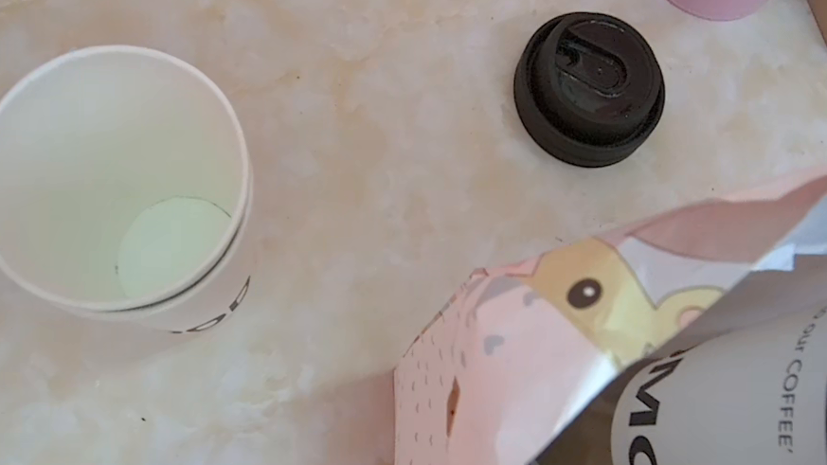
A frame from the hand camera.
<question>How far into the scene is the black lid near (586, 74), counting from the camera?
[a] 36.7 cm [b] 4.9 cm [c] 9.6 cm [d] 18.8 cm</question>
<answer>[a] 36.7 cm</answer>
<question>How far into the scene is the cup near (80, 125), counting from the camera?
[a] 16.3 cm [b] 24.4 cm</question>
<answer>[b] 24.4 cm</answer>
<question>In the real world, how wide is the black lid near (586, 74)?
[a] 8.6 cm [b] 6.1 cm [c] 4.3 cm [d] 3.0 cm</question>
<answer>[a] 8.6 cm</answer>
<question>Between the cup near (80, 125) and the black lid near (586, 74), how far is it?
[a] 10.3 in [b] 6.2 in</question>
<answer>[a] 10.3 in</answer>
